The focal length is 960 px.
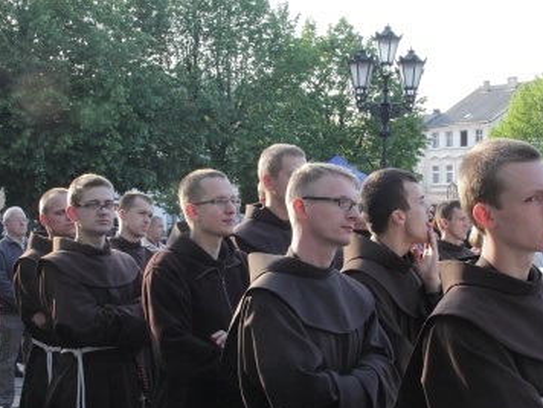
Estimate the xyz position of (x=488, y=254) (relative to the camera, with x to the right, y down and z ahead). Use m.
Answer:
(0.70, 0.16, 3.05)

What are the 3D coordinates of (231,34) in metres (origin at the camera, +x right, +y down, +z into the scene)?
(-1.81, -7.62, 43.22)

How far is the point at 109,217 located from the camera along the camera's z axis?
633 centimetres

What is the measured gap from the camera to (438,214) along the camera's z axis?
711 centimetres

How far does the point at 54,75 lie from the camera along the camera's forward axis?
31.3 meters

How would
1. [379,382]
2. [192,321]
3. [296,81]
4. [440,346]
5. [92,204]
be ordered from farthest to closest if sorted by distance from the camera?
[296,81]
[92,204]
[192,321]
[379,382]
[440,346]

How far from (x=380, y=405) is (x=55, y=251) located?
10.2 ft

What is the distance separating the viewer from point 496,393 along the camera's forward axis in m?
2.76

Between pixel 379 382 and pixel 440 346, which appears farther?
pixel 379 382

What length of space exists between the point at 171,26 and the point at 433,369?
4118 centimetres

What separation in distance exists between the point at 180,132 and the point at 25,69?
7652 millimetres

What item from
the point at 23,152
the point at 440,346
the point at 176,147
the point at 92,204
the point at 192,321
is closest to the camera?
the point at 440,346

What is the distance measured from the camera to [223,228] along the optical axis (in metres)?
5.40

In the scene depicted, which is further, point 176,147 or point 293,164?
point 176,147

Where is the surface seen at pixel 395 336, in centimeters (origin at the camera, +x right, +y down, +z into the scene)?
(60, 64, 460)

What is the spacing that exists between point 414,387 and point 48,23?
29.3m

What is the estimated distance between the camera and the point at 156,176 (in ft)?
115

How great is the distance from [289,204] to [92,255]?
2360 millimetres

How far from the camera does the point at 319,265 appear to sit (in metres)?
4.19

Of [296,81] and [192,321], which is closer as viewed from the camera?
[192,321]

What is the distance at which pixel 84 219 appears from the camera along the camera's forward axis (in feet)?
20.6

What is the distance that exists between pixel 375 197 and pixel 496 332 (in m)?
2.14

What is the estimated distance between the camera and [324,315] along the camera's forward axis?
13.1ft
